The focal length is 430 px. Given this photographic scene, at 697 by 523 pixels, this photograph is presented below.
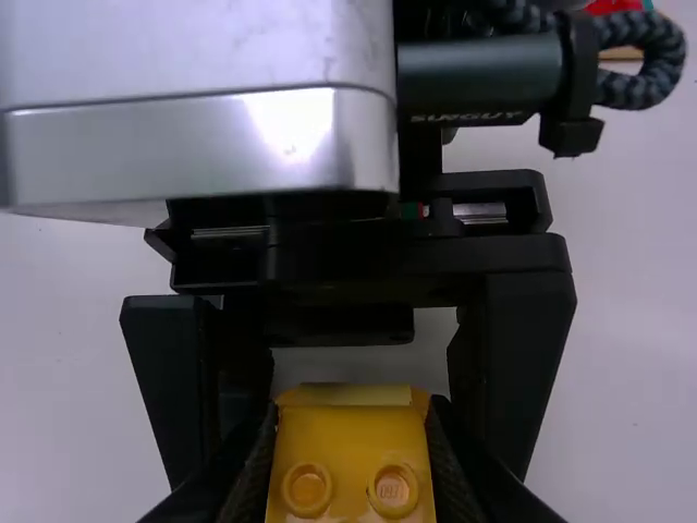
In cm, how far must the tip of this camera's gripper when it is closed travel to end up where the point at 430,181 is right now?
5.8

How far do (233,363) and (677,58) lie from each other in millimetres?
112

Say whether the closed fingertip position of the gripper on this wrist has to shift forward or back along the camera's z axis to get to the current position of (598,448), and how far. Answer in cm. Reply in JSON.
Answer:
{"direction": "forward", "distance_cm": 4.1}

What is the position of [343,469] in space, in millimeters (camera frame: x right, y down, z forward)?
(-1, 39, 83)

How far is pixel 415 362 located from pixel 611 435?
67mm

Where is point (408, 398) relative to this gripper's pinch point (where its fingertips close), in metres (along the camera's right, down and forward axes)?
(0.013, -0.005, 0.002)

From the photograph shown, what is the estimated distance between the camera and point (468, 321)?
0.325 feet

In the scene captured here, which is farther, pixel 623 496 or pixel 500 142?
pixel 500 142

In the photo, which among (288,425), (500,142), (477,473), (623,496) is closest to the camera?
(477,473)

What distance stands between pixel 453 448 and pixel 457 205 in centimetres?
5.6

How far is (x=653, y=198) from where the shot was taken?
0.699ft

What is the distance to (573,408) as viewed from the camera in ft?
0.47

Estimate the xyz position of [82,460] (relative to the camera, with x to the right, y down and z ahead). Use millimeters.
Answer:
(-88, 63, 139)

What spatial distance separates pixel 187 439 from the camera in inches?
3.71

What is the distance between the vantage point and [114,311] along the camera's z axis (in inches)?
7.02

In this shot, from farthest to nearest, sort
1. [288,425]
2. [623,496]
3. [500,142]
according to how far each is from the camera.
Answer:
[500,142]
[623,496]
[288,425]

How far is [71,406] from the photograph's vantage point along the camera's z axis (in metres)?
0.15

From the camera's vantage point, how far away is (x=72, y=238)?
8.19 inches

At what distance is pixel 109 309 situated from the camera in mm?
179

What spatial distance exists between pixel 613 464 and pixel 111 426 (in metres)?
0.17

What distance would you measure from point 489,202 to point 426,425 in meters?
0.05

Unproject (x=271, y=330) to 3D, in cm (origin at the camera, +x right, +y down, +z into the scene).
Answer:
(-2.4, 1.9, 13.0)

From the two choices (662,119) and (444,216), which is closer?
(444,216)

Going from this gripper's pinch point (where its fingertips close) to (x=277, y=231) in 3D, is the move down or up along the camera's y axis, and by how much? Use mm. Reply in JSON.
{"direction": "up", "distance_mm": 42}

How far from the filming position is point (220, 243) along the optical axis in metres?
0.10

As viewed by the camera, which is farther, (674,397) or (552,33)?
(674,397)
